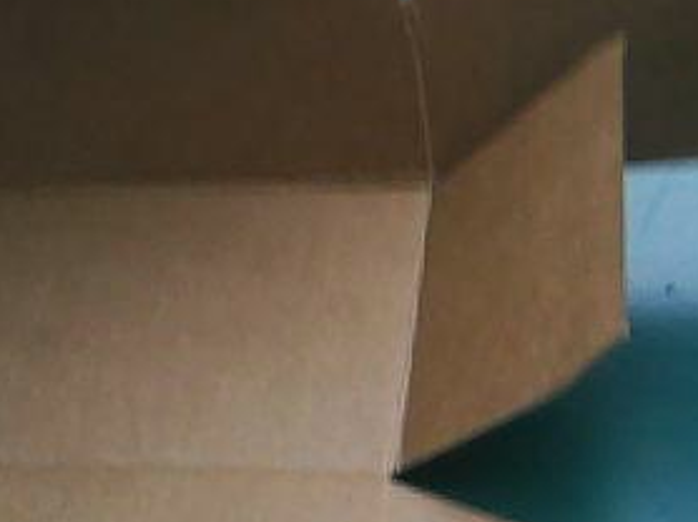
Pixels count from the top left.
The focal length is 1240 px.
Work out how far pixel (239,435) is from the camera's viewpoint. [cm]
35.0 centimeters
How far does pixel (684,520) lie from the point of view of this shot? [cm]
32.3 centimeters
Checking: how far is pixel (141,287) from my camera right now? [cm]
38.2 centimeters
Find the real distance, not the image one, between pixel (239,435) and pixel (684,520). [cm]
12.4 centimeters
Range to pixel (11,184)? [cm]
40.2 centimeters
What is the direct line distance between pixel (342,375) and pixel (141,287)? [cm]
7.0 centimeters
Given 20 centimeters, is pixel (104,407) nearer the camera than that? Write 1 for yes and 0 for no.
0
